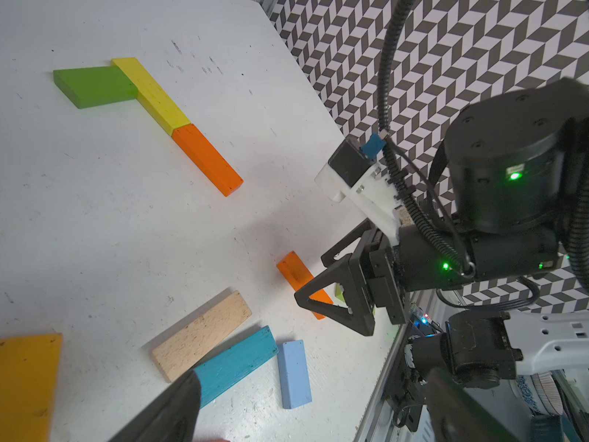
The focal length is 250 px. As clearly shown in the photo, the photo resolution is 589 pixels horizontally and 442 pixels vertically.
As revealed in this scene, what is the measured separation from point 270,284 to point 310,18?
616mm

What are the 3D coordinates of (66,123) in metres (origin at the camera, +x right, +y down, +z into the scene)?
(-0.213, -0.085, 0.240)

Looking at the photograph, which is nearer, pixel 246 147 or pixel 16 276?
pixel 16 276

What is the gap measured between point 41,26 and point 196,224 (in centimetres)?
23.8

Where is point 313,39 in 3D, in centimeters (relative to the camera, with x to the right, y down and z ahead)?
(4.9, -41.6, 62.7)

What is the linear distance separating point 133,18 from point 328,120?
389 millimetres

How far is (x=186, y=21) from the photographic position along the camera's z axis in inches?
16.44

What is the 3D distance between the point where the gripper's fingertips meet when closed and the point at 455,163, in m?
0.140

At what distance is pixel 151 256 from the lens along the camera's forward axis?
0.770ft

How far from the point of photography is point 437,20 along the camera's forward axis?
487 mm

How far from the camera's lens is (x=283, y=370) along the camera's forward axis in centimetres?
25.7

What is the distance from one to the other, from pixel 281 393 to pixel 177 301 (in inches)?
5.52

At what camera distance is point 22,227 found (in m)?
0.190

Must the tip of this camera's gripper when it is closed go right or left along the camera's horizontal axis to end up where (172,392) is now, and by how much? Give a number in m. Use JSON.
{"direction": "left", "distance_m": 0.040}

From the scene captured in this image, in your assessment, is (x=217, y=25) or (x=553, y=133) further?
(x=217, y=25)

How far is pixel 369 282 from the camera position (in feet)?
0.662

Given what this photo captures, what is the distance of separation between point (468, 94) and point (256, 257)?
0.519 meters

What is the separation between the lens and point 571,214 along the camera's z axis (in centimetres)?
14.6

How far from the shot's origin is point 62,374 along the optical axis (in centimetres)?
16.8

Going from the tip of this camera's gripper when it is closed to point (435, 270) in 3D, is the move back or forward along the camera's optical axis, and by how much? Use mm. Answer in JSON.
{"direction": "forward", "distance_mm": 105}

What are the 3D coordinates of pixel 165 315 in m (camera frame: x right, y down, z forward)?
(-0.116, 0.081, 0.222)

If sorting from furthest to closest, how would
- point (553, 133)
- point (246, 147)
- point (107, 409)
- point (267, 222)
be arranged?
point (246, 147) > point (267, 222) > point (107, 409) > point (553, 133)

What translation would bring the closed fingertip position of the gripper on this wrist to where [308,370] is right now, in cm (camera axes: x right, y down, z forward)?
(1.4, 11.1, 19.1)

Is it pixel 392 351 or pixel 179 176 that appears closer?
pixel 179 176

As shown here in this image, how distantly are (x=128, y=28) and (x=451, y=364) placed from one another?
594 millimetres

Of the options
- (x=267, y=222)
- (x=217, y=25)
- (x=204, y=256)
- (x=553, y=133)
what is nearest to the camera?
(x=553, y=133)

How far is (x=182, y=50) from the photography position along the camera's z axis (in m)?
0.383
